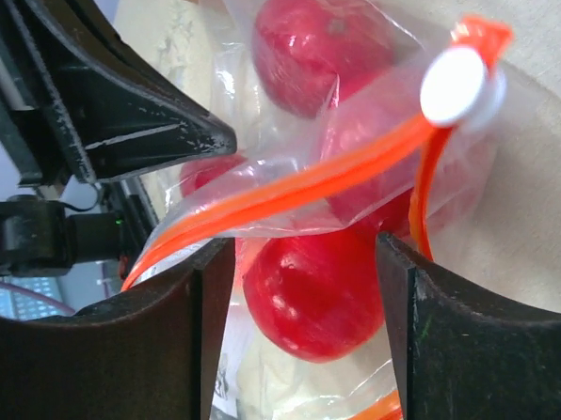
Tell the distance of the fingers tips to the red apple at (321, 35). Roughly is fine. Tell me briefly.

Measured from the fingertips, the red apple at (321, 35) is 10 centimetres away.

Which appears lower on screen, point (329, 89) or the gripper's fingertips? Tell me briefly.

The gripper's fingertips are lower in the photo.

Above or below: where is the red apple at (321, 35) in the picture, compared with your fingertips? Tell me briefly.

The red apple at (321, 35) appears above the fingertips in the picture.

